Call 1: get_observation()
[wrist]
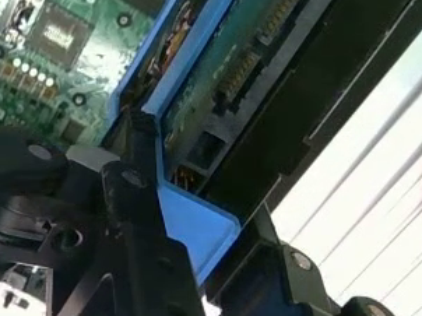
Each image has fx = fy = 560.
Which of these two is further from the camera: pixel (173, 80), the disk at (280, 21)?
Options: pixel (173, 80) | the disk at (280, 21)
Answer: pixel (173, 80)
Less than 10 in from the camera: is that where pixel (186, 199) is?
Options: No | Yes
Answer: Yes
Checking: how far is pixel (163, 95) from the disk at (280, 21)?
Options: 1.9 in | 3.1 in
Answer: 1.9 in
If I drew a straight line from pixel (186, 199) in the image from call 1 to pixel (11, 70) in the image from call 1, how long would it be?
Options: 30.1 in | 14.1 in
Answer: 14.1 in
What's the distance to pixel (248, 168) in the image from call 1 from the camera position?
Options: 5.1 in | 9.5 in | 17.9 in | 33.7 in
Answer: 5.1 in
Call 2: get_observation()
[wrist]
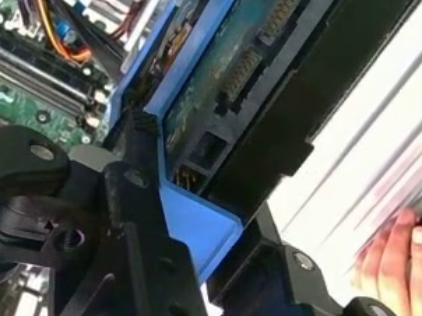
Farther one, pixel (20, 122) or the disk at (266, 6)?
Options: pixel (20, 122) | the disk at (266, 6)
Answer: pixel (20, 122)
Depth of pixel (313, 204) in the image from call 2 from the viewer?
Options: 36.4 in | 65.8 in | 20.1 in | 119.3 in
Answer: 20.1 in
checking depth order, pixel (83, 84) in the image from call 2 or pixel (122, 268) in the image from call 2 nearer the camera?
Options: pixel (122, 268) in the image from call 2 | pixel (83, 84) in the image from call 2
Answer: pixel (122, 268) in the image from call 2
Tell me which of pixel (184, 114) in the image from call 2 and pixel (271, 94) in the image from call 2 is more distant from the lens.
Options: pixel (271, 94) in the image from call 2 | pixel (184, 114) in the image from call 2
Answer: pixel (184, 114) in the image from call 2
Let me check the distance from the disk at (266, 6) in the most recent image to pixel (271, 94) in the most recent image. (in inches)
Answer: 0.7 in.
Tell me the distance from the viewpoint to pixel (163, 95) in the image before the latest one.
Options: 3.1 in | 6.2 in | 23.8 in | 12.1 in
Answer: 6.2 in
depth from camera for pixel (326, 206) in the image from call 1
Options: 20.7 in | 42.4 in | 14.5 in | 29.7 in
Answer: 20.7 in
